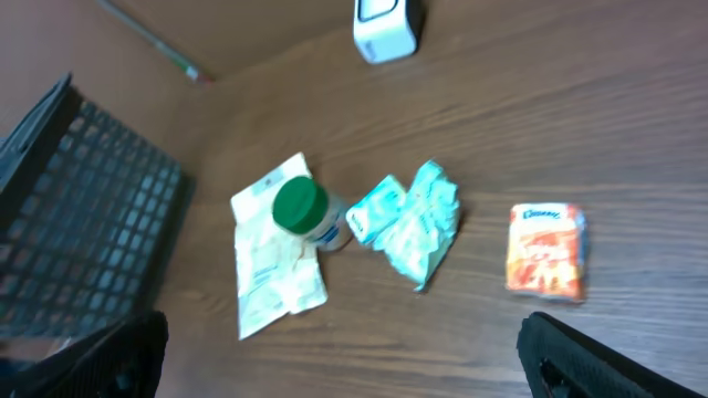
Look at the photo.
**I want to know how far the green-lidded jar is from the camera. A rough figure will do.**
around 39 centimetres

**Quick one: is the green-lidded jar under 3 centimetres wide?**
no

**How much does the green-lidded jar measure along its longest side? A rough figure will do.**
around 10 centimetres

